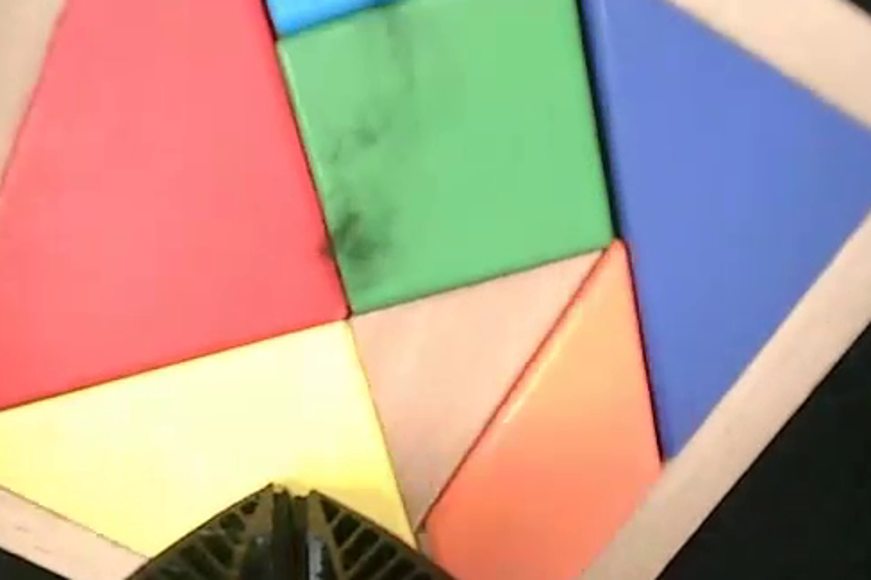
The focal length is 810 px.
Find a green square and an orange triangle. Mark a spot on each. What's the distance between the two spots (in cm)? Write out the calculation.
Green square: at (454, 141), depth ≈ 10.8 cm
Orange triangle: at (568, 454), depth ≈ 12.6 cm
Difference across the image ≈ 4.7 cm
Depth difference = 12.6 - 10.8 = 1.8 cm
Total distance = √(difference across the image² + depth difference²) = √(4.7² + 1.8²) = 5.0 cm
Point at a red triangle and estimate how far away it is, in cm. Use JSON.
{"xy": [149, 206], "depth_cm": 11.4}
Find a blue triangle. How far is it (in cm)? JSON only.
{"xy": [729, 186], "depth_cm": 11.0}
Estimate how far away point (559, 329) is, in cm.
11.9
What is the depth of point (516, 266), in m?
0.11
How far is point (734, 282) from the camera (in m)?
0.11
